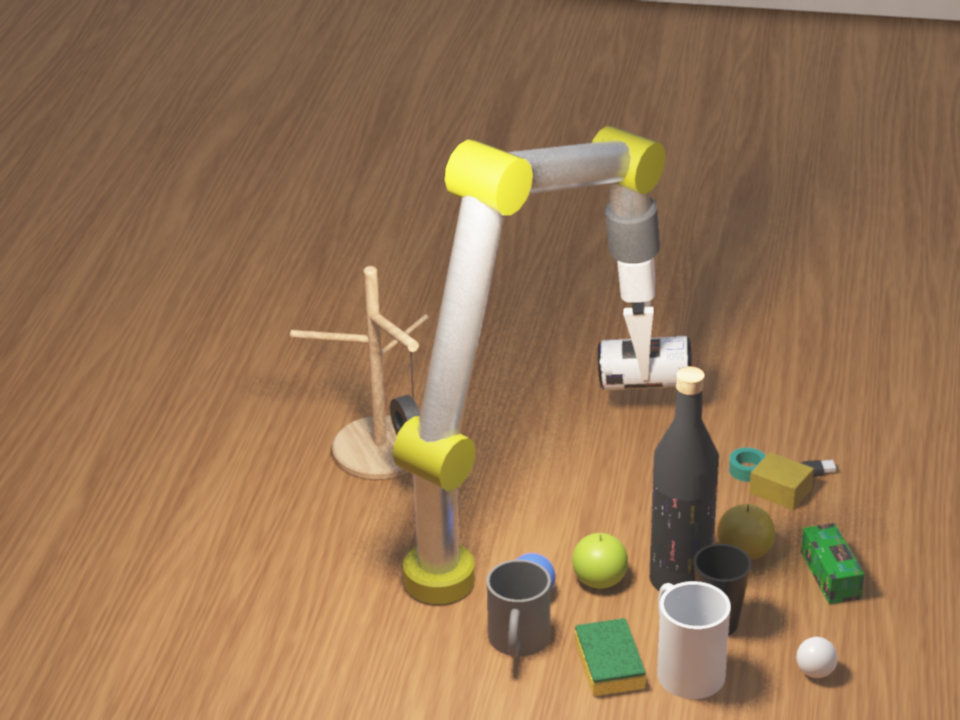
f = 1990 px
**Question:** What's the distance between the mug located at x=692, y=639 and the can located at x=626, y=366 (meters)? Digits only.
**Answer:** 0.5

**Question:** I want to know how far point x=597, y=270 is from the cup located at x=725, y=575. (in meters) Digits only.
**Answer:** 0.8

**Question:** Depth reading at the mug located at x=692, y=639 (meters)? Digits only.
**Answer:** 2.2

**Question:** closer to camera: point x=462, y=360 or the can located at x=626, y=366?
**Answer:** point x=462, y=360

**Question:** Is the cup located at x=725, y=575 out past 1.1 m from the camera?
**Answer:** Yes

